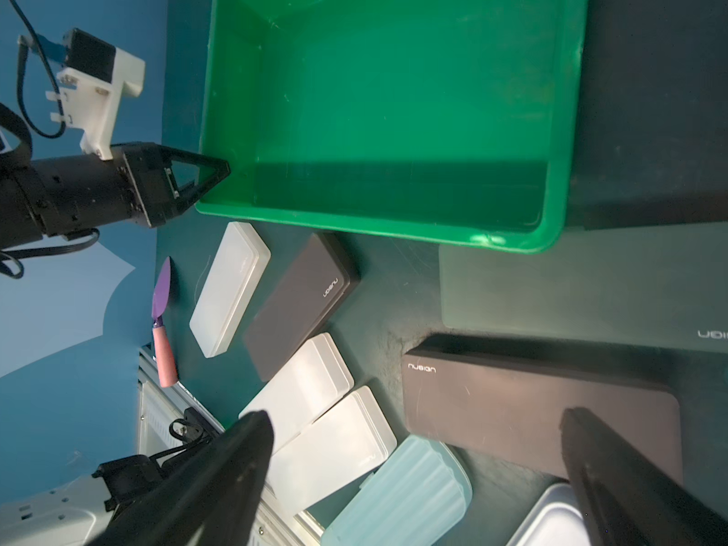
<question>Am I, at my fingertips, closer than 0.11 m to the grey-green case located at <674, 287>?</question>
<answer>no</answer>
